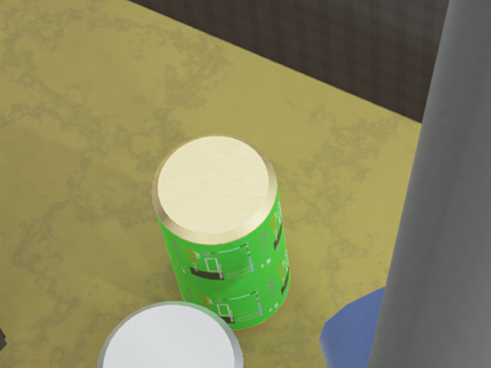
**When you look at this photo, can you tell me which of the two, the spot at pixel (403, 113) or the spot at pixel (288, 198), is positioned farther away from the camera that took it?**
the spot at pixel (403, 113)

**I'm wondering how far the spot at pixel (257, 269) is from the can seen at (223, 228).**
about 5.1cm

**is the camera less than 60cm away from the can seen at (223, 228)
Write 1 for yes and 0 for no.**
0

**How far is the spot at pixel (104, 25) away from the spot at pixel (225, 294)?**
about 24.7cm

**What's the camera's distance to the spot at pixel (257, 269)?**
about 77.1cm

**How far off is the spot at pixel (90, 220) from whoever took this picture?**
about 87.8cm

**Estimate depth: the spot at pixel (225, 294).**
about 78.6cm

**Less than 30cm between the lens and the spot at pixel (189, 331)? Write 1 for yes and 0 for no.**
0

